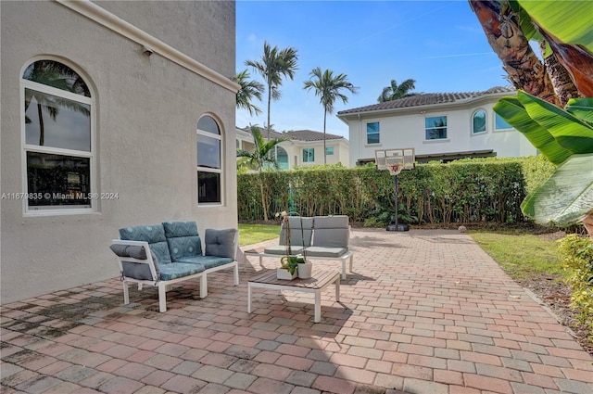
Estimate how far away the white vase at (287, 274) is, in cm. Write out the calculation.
Edge pixels: (276, 274), (297, 274)
Physical span ≈ 28.8 cm
Span in pixels = 297 − 276 = 21 px
Focal length ≈ 320 px
Distance = focal length × physical span / span in pixels = 320 × 28.8 / 21 = 438.9 cm
